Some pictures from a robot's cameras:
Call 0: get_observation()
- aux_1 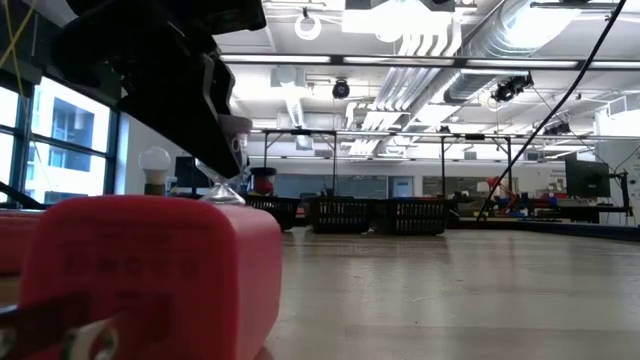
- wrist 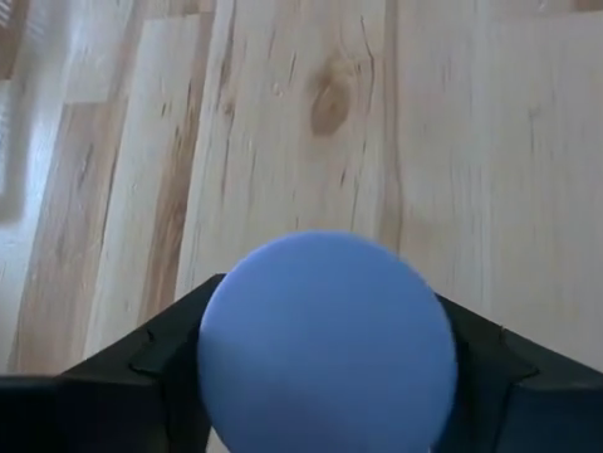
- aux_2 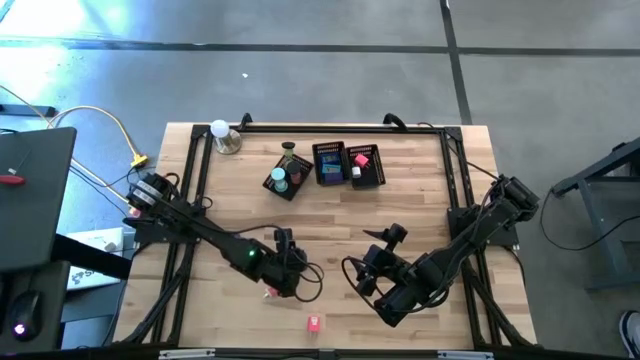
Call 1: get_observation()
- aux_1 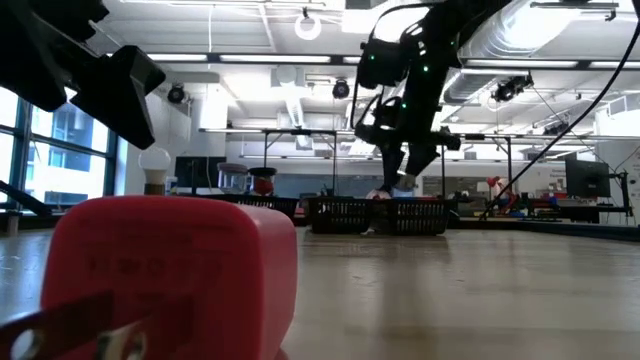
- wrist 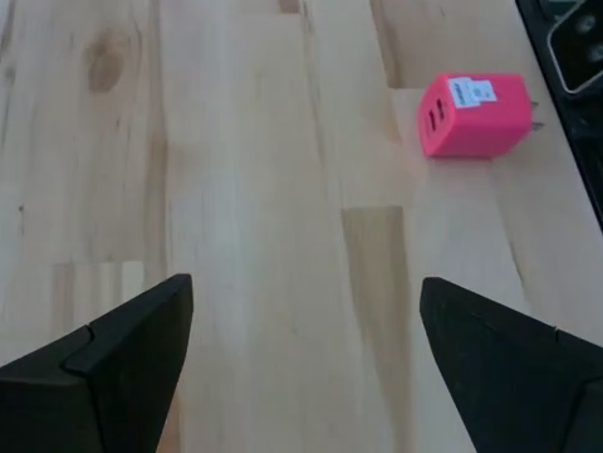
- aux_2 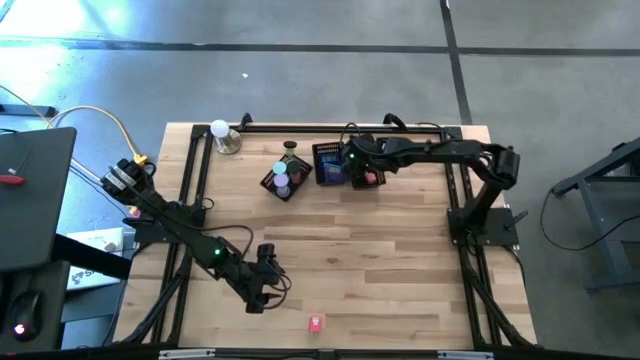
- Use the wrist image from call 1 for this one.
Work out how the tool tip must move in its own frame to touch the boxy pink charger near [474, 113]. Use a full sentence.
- I can touch the boxy pink charger near [474, 113] with my fingertips by moving 3.3 inches right, 1.7 inches up and 3.8 inches forward.
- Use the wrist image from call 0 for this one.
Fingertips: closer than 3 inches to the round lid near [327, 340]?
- yes
